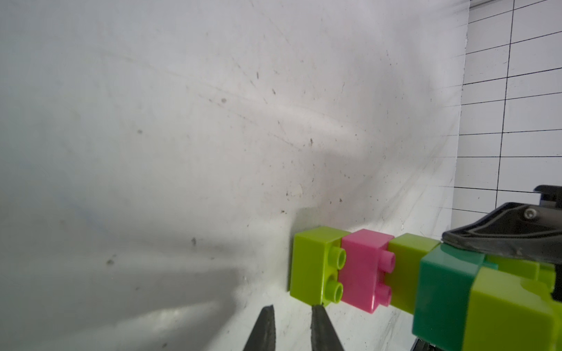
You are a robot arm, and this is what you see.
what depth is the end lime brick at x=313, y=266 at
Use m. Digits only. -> 0.111
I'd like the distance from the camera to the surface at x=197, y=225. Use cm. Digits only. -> 8.2
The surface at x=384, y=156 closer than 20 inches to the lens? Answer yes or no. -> Yes.
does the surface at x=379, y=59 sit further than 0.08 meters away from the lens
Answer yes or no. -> Yes.
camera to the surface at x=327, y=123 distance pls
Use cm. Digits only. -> 14.1
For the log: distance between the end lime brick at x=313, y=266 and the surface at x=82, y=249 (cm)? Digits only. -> 8.7
